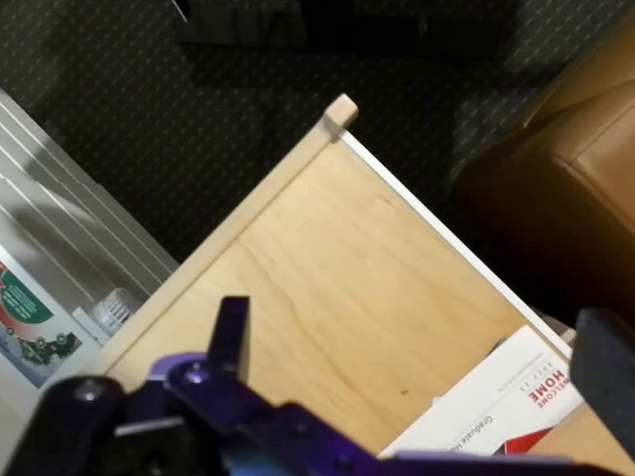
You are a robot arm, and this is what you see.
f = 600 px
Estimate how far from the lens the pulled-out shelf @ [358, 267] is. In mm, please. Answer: 546
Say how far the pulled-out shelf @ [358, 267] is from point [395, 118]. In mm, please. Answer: 732
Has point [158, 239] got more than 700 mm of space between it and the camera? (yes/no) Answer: yes
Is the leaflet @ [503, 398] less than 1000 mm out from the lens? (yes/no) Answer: yes
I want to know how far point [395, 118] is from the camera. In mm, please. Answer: 1217
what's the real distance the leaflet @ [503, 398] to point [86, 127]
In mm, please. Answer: 1067
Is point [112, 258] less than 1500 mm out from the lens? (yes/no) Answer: yes
